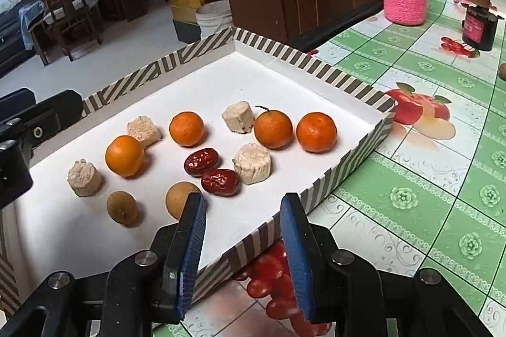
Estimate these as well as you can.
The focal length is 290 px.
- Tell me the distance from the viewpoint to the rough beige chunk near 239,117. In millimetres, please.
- 249 millimetres
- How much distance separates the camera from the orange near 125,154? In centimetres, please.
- 22.4 centimetres
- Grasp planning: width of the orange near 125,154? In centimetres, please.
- 3.2 centimetres
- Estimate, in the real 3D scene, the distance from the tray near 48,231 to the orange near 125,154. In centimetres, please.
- 10.1 centimetres
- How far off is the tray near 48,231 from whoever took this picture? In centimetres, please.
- 20.4 centimetres
